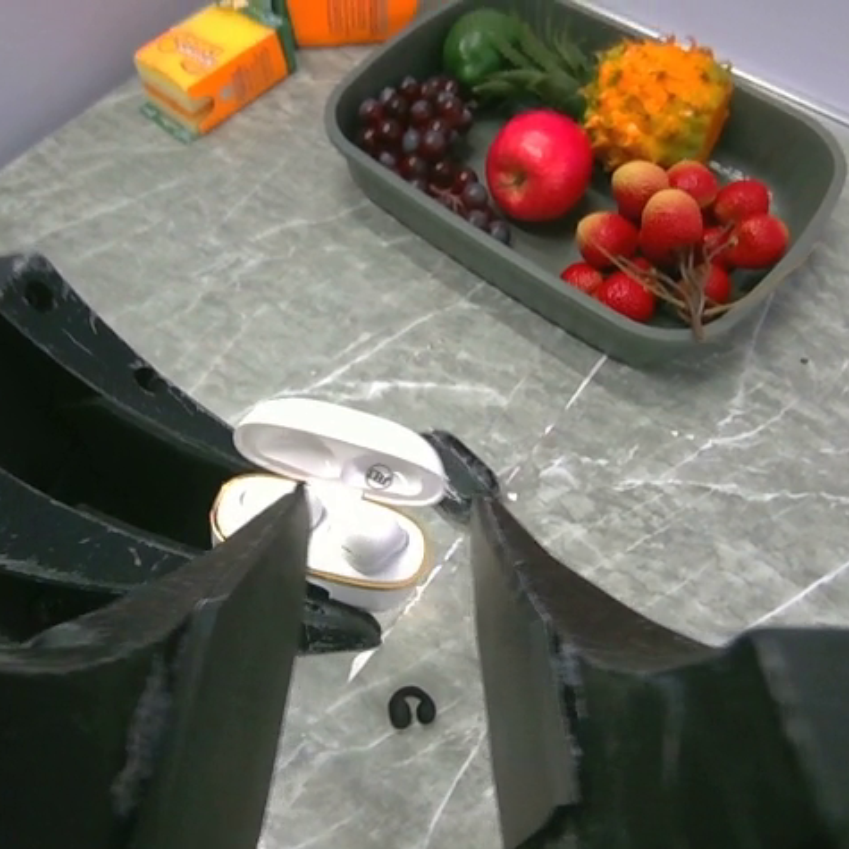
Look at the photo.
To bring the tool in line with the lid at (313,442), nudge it left.
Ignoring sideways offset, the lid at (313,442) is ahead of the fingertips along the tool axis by 1in.
